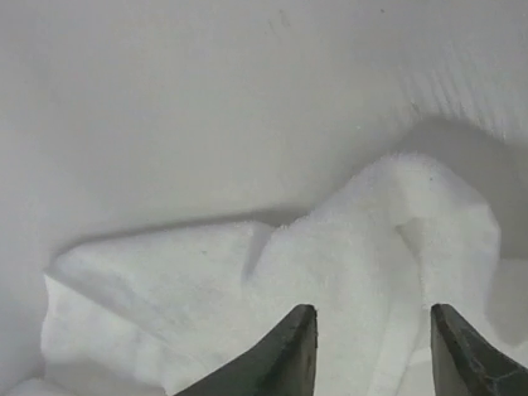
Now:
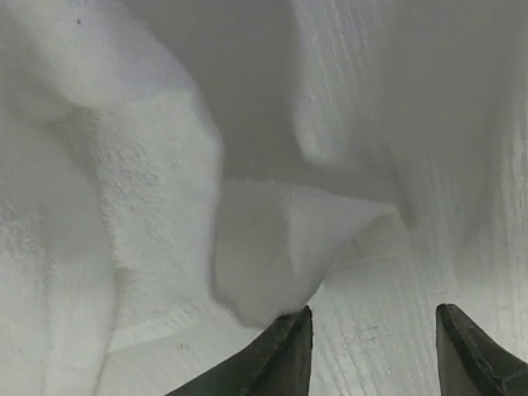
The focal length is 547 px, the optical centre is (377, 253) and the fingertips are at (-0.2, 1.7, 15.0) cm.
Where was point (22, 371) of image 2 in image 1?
[359, 371]
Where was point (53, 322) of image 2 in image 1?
[384, 339]
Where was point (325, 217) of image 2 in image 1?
out of view
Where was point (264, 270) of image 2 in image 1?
[515, 315]
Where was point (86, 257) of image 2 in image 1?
[409, 300]
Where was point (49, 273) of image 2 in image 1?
[391, 307]
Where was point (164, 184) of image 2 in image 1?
[459, 257]
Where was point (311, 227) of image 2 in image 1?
out of view
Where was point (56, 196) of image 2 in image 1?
[399, 265]
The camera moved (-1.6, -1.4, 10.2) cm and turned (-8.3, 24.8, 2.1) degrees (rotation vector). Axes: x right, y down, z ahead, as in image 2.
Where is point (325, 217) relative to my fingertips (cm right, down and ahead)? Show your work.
Match in image 1: out of view, so can't triangulate
Depth ≈ 14.9 cm
Right of the camera = (x − centre x) × depth / focal length = (325 − 377) × 14.9 / 547 = -1.4 cm
Down from the camera = (y − centre y) × depth / focal length = (217 − 253) × 14.9 / 547 = -1.0 cm
From the fingertips = (right, down, depth) − fingertips = (-1.4, -1.0, 14.9) − (-0.2, 1.7, 15.0) = (-1.2, -2.7, -0.1) cm
If I closed now, would that point be between the fingertips? no
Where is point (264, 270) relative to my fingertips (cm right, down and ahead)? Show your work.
Match in image 1: (515, 315)
Lens distortion: small
Corrected for the turn = (515, 315) rotated by (8.3, -24.8, -2.1) degrees = (274, 233)
Shift in y = 233 − 270 = -37 px
Pixels from centre = 233 − 253 = -20 px
Depth = (focal length × move down − pixels from centre × move ahead) / shift = (547 × (-1.4) − (-20) × 10.2) / (-37) = (-765.8 − (-204)) / (-37) = -561.8 / (-37) = 15.2 cm
Right of the camera = (x − centre x) × depth / focal length = (264 − 377) × 15.2 / 547 = -3.1 cm
Down from the camera = (y − centre y) × depth / focal length = (270 − 253) × 15.2 / 547 = 0.5 cm
From the fingertips = (right, down, depth) − fingertips = (-3.1, 0.5, 15.2) − (-0.2, 1.7, 15.0) = (-2.9, -1.2, 0.2) cm
If I closed now, would that point be between the fingertips? maybe
